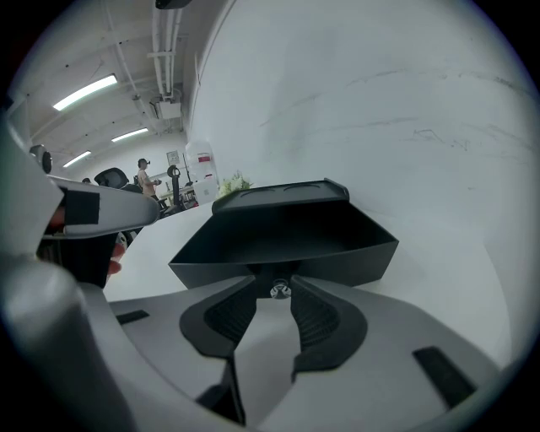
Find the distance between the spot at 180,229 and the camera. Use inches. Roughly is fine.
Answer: 15 in.
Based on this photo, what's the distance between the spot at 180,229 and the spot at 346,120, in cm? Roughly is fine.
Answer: 57 cm.
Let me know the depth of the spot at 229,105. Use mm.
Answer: 646 mm.
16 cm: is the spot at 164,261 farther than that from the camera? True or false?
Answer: True.
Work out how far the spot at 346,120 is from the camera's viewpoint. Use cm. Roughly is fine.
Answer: 23 cm.
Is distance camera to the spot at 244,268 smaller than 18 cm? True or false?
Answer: True.
